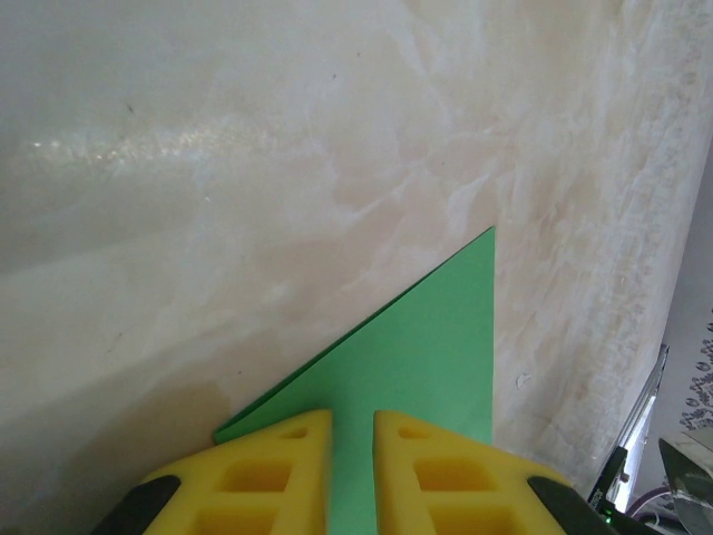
**Question:** The point at x=223, y=305 — depth (cm)? Reply in plain English.
**Answer:** About 7.0 cm.

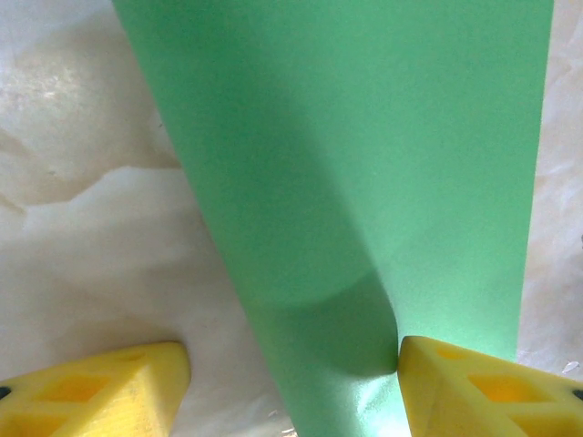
**Question:** The point at x=332, y=136 — depth (cm)? Reply in plain English.
**Answer:** About 7.7 cm.

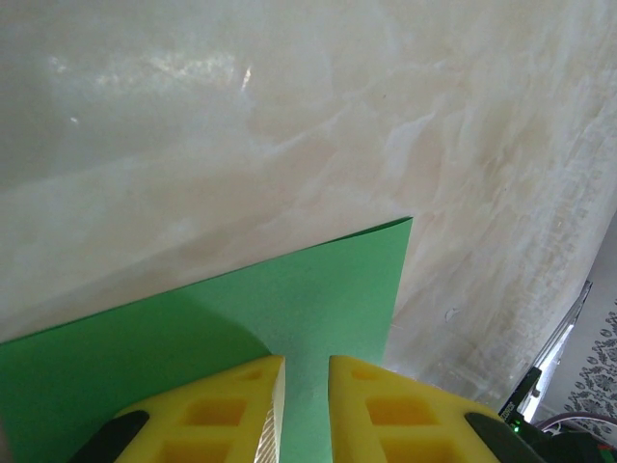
**Question:** The point at x=557, y=113 — depth (cm)? Reply in plain English.
**Answer:** About 17.4 cm.

